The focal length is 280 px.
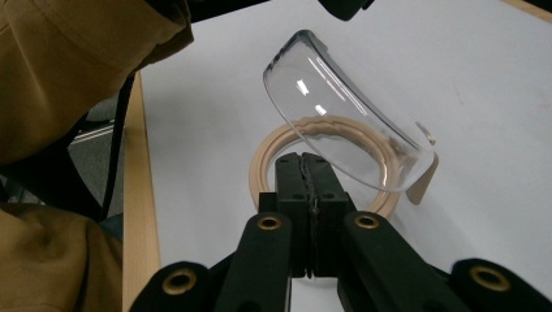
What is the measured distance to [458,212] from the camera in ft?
0.72

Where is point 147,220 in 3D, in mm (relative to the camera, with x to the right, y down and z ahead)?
(-111, 56, 244)

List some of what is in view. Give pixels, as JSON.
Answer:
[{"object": "clear glass lid", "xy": [345, 124]}]

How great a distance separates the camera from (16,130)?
9.50 inches

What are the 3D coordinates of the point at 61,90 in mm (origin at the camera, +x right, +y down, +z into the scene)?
(-170, -52, 224)

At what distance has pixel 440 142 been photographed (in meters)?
0.26

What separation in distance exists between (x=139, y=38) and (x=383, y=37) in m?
0.30

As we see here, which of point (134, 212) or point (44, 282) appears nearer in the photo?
point (44, 282)

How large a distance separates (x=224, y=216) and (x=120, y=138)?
17.3cm

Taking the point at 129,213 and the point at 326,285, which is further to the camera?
the point at 129,213

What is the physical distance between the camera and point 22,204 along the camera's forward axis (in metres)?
0.28

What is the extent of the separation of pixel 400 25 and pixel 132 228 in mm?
403

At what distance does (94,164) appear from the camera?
954 mm

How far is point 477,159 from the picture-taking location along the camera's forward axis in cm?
24.6

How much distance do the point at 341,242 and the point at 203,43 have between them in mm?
395

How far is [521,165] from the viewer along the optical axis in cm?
23.7

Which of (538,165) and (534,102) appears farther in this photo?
(534,102)

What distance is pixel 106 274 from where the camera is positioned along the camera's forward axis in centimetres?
24.0
